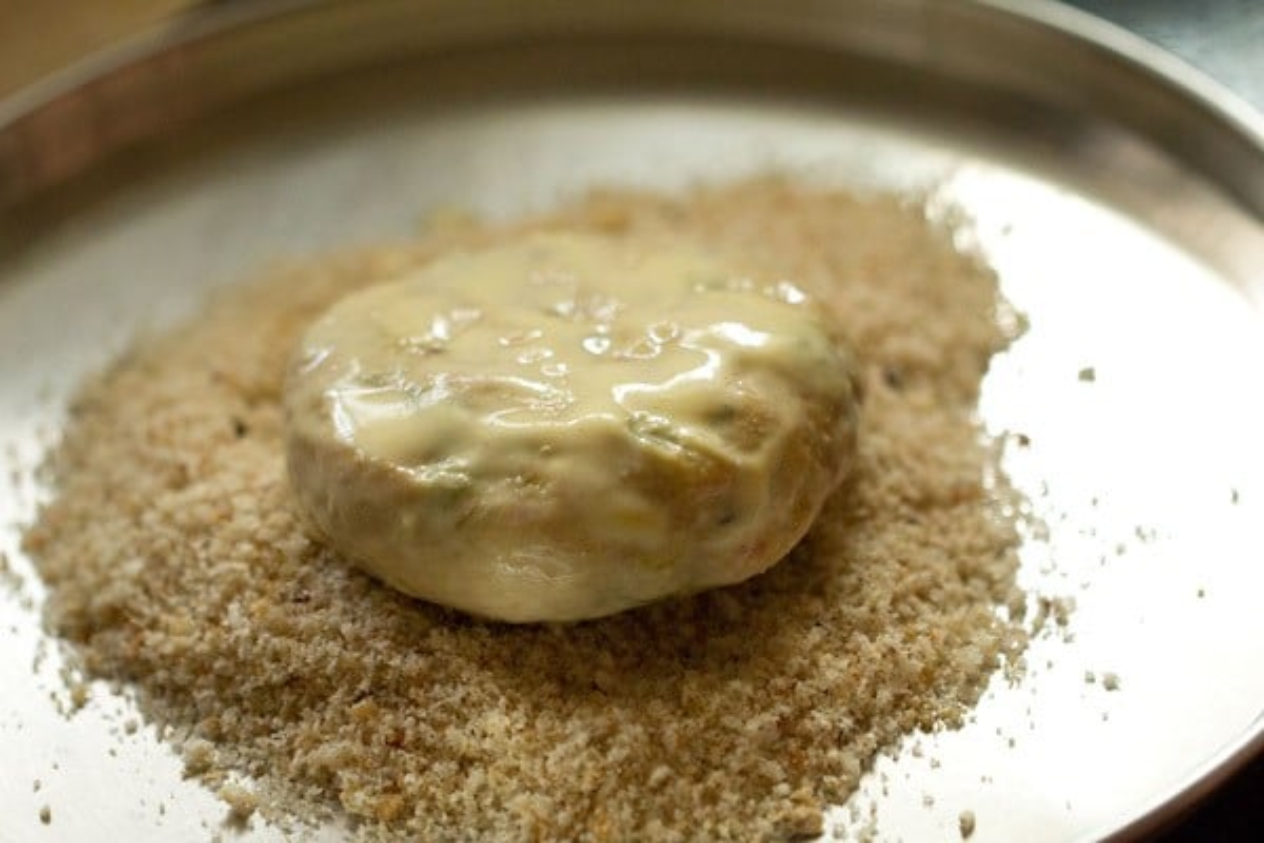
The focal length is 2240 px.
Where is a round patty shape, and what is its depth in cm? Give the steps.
Pixel: (567, 426)
Edges: (289, 439), (854, 409)
Span in pixels = sqrt((854 - 289)^2 + (439 - 409)^2) = 566 px
Real span ≈ 6.4 cm
Depth = focal length * real span / span in pixels = 2240 * 6.4 / 566 = 25.3 cm
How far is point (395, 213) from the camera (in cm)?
32.7
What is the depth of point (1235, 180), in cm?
30.3
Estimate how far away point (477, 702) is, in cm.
24.8
